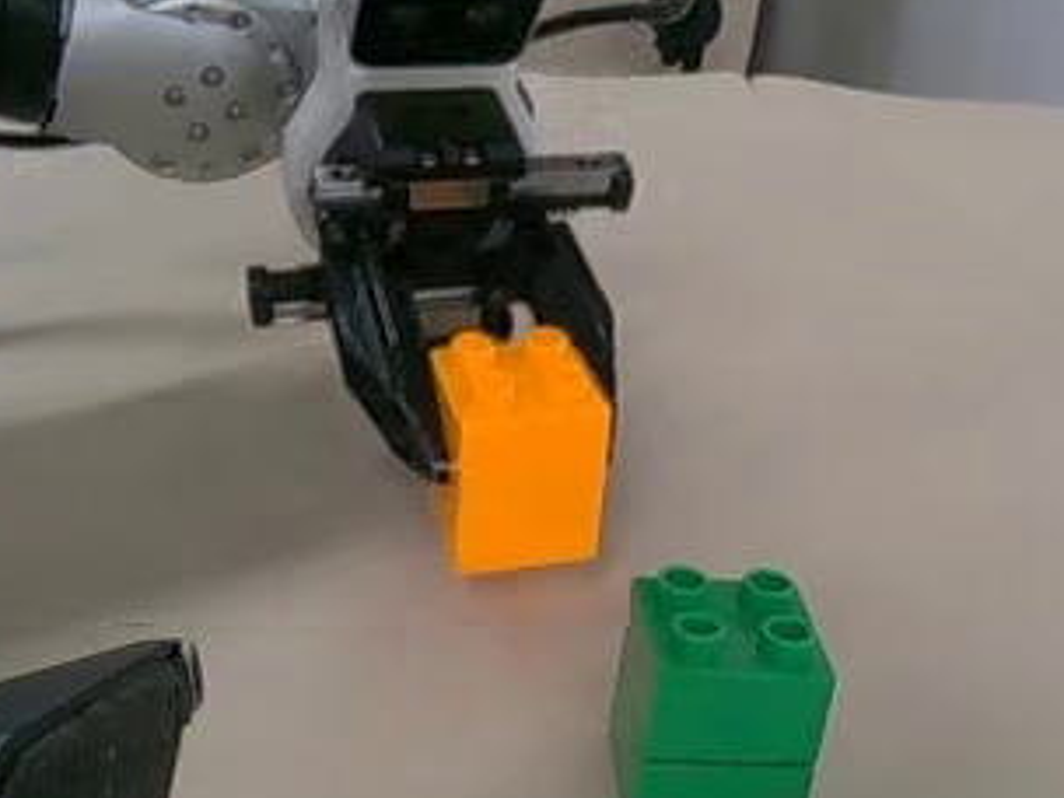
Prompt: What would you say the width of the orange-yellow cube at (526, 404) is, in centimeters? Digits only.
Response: 3.5

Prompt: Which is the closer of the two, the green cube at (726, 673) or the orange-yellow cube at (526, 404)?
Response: green cube

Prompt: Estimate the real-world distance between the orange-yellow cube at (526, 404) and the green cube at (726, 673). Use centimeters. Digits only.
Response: 9.4

